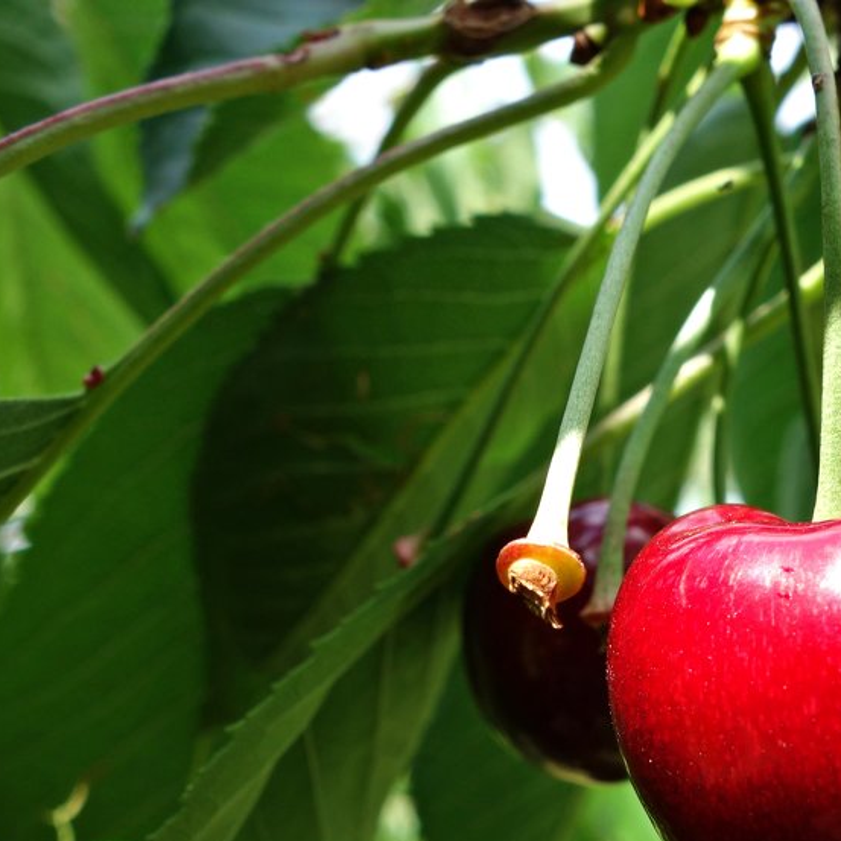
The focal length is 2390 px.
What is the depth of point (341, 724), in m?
0.163
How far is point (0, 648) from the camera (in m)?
0.189
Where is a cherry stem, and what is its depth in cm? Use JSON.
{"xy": [609, 309], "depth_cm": 12.6}
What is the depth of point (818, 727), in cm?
12.6
